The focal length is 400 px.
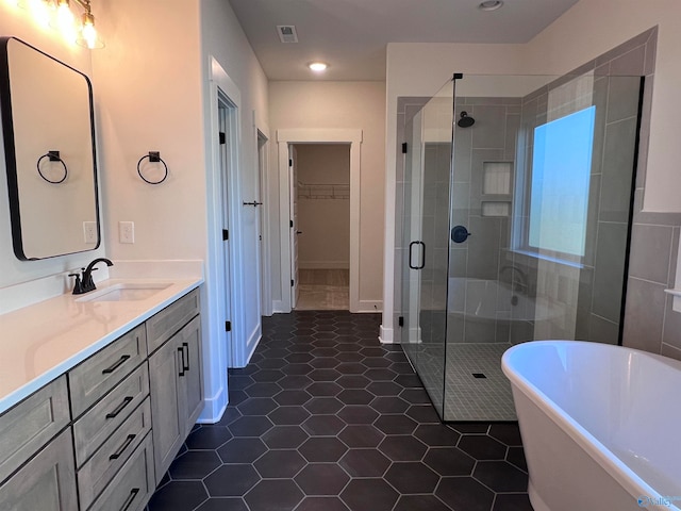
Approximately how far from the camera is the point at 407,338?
148 inches

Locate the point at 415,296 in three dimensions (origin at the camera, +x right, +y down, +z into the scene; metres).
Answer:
(0.68, 0.37, 3.62)

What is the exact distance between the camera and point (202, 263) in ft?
7.69

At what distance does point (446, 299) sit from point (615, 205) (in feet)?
4.02

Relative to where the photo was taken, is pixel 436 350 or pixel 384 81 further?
pixel 384 81

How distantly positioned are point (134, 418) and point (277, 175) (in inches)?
140

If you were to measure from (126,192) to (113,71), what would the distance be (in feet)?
2.15

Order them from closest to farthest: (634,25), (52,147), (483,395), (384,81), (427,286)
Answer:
(52,147) < (634,25) < (483,395) < (427,286) < (384,81)

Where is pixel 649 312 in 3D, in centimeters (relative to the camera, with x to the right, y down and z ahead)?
(169, 31, 219)

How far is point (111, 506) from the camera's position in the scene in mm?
1392

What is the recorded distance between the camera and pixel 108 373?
4.51 ft

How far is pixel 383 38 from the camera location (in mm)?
3418

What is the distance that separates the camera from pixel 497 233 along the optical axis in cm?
349

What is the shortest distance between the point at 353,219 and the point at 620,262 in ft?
9.27

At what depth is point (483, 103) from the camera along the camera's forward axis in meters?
3.34

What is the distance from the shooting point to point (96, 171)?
2.21 meters

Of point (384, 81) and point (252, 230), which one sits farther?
point (384, 81)

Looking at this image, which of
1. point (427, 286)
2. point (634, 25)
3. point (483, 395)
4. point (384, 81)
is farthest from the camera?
point (384, 81)

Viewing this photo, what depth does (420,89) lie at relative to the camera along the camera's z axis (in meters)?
3.61

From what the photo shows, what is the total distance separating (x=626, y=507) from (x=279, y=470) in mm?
1495

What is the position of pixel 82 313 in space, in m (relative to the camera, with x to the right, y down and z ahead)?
(-1.05, 0.24, 1.63)

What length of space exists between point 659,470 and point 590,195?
1707 millimetres

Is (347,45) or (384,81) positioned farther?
(384,81)
